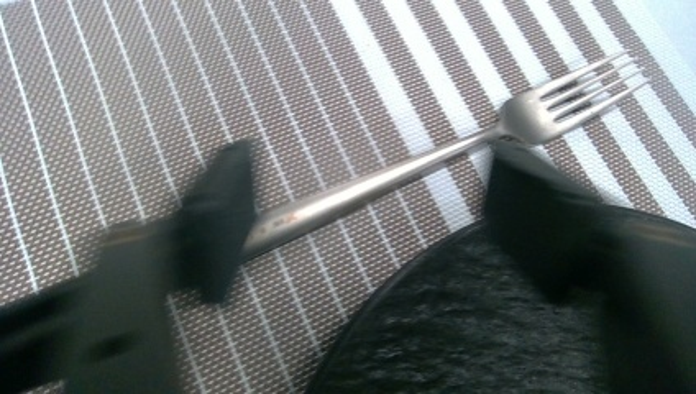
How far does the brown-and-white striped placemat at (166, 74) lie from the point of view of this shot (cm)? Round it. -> 14
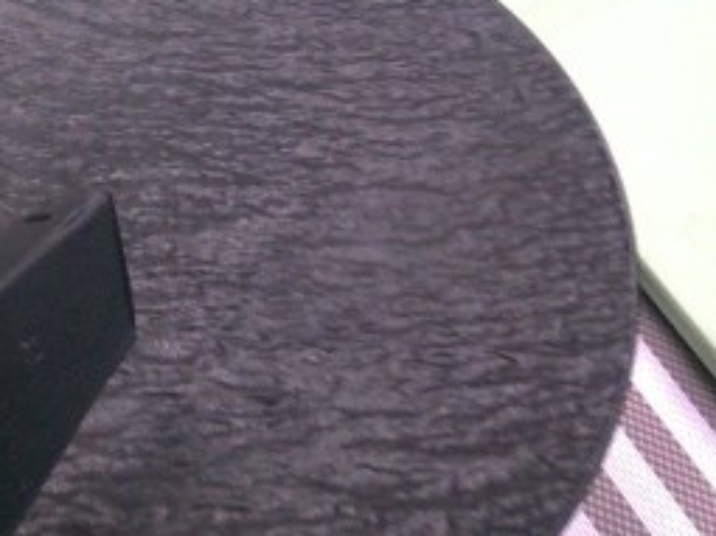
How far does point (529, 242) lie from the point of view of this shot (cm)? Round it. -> 15
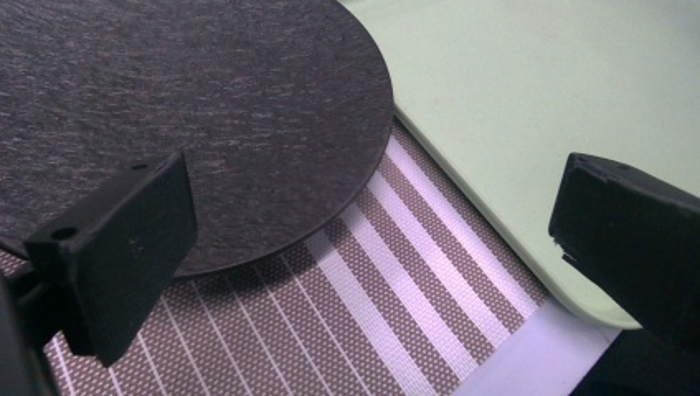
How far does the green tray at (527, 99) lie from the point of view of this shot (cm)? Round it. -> 24
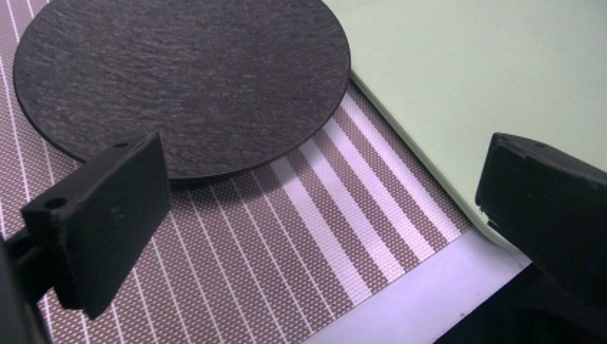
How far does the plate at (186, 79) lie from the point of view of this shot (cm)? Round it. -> 21
